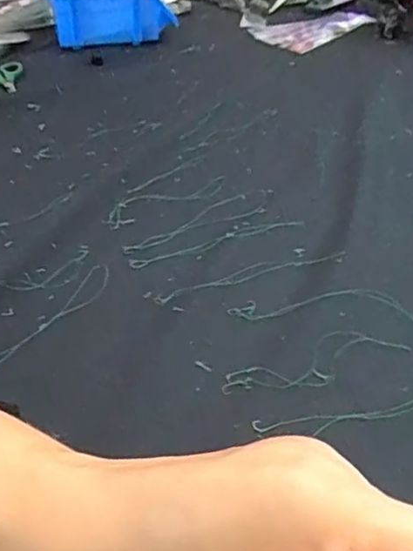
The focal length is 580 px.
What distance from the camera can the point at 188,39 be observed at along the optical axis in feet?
2.959

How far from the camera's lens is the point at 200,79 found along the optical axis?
788mm

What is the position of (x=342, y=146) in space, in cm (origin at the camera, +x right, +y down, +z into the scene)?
(14.6, -13.7, 65.4)

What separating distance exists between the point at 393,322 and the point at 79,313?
0.227m

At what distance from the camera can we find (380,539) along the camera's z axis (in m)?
0.123

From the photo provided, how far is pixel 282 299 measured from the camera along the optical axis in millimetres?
438

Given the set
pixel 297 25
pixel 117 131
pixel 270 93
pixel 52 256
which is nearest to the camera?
pixel 52 256

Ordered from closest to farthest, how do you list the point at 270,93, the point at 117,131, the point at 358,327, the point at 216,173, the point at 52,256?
the point at 358,327, the point at 52,256, the point at 216,173, the point at 117,131, the point at 270,93

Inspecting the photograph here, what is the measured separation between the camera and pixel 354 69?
2.684 feet

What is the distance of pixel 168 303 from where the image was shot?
1.429 feet

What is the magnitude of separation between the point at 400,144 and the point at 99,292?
38.2cm

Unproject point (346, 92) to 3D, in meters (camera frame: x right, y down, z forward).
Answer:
(0.171, -0.223, 0.753)

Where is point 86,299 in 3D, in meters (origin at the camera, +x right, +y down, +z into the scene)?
(-0.092, 0.019, 0.442)

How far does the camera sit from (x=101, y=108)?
70.0cm

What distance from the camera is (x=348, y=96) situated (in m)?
0.743

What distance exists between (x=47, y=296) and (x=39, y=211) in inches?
4.54

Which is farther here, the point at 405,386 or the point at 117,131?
the point at 117,131

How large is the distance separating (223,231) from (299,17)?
66.0cm

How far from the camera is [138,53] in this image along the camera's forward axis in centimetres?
86.2

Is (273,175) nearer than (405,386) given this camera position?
No

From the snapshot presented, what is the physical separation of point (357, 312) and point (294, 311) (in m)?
0.045

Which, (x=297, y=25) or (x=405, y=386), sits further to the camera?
(x=297, y=25)

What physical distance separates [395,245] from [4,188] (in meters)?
0.359
